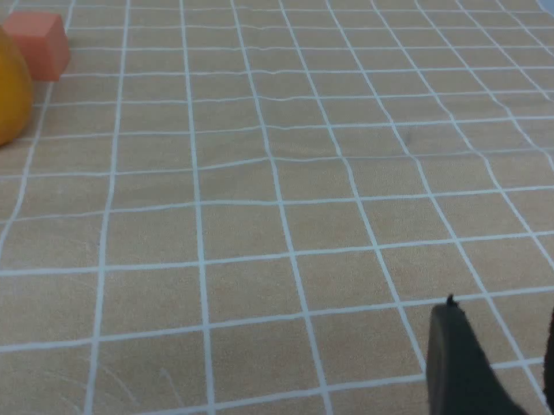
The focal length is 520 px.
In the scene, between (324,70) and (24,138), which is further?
(324,70)

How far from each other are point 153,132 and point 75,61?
0.116 metres

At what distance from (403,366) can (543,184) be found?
0.175 metres

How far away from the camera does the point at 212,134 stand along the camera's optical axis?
1.163ft

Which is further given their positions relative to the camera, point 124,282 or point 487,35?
point 487,35

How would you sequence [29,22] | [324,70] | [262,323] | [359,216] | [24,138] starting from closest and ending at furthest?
[262,323] → [359,216] → [24,138] → [29,22] → [324,70]

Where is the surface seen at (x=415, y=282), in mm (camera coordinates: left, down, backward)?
(-71, 38, -265)

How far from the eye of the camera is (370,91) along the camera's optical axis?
407 mm

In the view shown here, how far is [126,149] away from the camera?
33.8cm

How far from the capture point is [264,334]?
0.240 metres

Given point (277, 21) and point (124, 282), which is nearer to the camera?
point (124, 282)

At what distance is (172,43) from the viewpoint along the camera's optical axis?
1.461 ft

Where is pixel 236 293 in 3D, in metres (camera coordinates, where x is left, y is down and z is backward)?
(0.020, 0.042, -0.256)

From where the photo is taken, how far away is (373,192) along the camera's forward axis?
31.4cm

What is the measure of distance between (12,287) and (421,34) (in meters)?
0.401

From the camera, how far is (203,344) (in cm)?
23.5

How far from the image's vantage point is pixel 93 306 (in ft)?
0.817

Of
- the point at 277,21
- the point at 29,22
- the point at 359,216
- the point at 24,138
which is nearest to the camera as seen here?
the point at 359,216

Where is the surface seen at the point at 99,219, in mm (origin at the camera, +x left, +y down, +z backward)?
(97, 7, -291)

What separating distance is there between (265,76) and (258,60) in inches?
1.04

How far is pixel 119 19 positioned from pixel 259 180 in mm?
249

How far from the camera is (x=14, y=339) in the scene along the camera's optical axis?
9.29 inches

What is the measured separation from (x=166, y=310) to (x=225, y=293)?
1.14 inches
